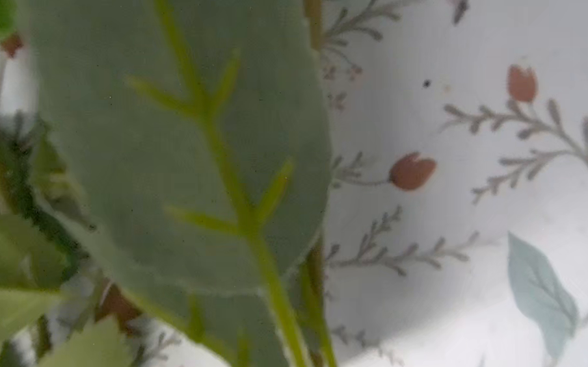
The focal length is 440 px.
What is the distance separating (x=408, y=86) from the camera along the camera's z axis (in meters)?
0.091

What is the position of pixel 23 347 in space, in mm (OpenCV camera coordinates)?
(-72, 41, 120)

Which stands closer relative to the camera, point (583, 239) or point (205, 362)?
point (583, 239)

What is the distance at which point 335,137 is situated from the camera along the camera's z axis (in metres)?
0.096

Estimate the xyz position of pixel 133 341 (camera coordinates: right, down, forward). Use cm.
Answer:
(-4.1, 3.8, 11.4)

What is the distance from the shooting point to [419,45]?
9.0 cm

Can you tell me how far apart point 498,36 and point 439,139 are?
22mm

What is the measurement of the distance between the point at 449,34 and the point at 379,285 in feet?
0.174

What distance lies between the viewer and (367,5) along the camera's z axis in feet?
0.296

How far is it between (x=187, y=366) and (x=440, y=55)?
0.302 ft

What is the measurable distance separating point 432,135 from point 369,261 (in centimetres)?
3.0

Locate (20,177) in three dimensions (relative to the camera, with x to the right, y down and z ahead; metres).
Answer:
(-0.060, -0.001, 0.102)

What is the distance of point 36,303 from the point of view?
0.093m

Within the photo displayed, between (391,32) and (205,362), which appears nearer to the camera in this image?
(391,32)

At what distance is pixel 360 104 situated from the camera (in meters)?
0.094

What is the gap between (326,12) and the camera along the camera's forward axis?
0.092 meters

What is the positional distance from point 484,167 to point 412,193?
16 millimetres

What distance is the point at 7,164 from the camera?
0.098m

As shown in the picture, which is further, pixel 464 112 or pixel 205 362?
pixel 205 362

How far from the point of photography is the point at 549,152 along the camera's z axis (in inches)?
3.48
